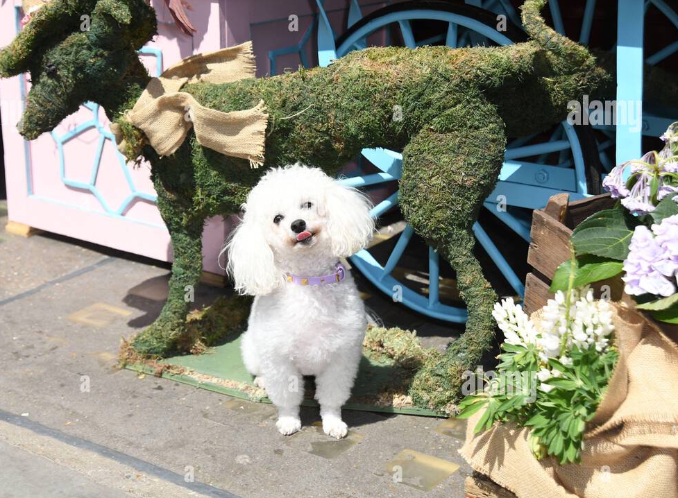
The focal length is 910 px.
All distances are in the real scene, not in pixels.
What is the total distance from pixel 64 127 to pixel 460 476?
305cm

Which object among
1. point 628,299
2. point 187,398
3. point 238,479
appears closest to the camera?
point 628,299

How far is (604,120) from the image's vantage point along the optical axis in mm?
3705

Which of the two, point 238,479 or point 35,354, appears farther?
point 35,354

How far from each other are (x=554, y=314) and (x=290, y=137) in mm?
1321

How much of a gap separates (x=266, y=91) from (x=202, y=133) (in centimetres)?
30

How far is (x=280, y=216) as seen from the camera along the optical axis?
3133 millimetres

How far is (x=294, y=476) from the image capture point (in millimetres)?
3203

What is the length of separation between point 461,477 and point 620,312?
0.91m

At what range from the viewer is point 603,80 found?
3.57m

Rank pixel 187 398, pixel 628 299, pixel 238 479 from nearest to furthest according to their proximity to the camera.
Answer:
1. pixel 628 299
2. pixel 238 479
3. pixel 187 398

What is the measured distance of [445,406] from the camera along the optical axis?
3.56 m

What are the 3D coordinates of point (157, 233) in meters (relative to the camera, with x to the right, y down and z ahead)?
(-0.97, -0.08, 4.83)

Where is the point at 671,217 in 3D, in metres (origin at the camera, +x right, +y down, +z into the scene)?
(0.89, -0.09, 2.50)

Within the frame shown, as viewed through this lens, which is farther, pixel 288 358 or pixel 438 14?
pixel 438 14

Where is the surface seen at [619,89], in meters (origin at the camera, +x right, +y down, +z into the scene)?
(1.01, -0.58, 3.34)

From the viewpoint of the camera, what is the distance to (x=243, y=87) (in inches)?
140

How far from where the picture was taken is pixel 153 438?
3.44 m

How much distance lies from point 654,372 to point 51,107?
8.10 ft

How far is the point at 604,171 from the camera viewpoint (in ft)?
13.9

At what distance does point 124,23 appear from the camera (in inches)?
134

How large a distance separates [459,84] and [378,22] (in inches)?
36.7

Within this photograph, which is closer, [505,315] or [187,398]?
[505,315]
